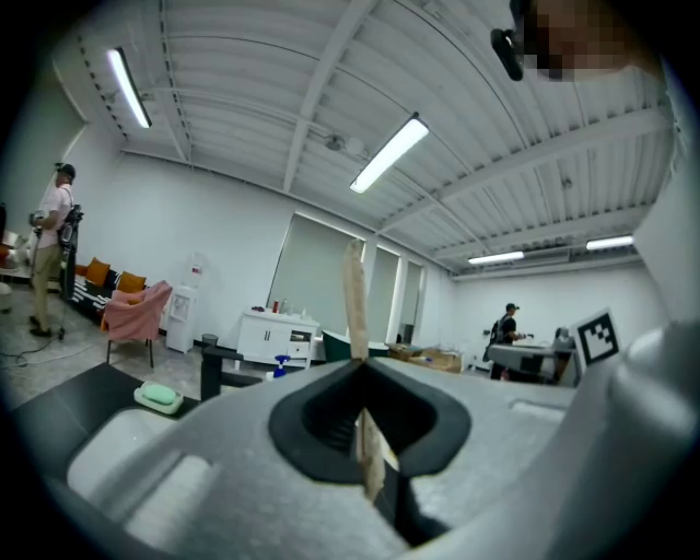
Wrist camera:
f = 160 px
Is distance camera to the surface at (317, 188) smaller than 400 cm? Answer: yes
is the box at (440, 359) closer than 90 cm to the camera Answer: no
